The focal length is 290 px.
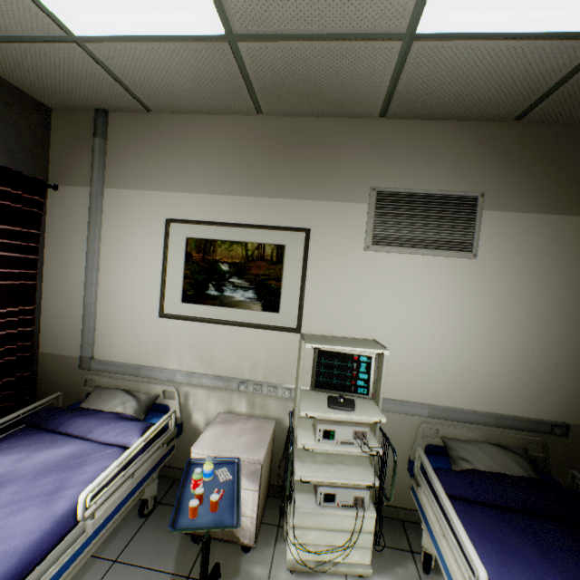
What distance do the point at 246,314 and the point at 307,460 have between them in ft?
4.01

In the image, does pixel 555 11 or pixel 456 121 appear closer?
pixel 555 11

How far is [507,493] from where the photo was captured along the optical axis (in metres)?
1.82

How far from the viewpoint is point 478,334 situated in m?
2.33

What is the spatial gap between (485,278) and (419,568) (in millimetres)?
2154

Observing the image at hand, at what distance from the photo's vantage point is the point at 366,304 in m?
2.43

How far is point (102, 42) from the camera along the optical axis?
1812mm

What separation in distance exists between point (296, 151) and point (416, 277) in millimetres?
1451

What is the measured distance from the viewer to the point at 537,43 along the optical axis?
5.03 feet

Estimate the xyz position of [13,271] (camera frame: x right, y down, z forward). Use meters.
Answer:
(-2.26, -0.15, 2.37)

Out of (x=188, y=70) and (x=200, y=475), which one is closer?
(x=200, y=475)

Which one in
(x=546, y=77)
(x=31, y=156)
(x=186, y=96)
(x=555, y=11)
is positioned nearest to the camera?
(x=555, y=11)

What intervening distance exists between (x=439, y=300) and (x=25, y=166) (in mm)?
3709

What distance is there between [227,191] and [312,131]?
0.87m

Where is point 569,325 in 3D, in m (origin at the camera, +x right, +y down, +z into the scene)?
(2.16, 0.28, 2.24)

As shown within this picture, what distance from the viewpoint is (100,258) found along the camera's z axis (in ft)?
8.87

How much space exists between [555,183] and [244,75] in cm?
245

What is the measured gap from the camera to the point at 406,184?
7.73 feet

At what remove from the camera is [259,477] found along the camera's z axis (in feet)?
6.48

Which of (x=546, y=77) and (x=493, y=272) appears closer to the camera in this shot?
(x=546, y=77)

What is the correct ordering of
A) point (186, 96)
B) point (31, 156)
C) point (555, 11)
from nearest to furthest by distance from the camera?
1. point (555, 11)
2. point (186, 96)
3. point (31, 156)

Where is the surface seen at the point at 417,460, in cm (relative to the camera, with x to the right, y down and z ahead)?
(96, 129, 219)

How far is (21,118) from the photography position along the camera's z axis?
246 centimetres
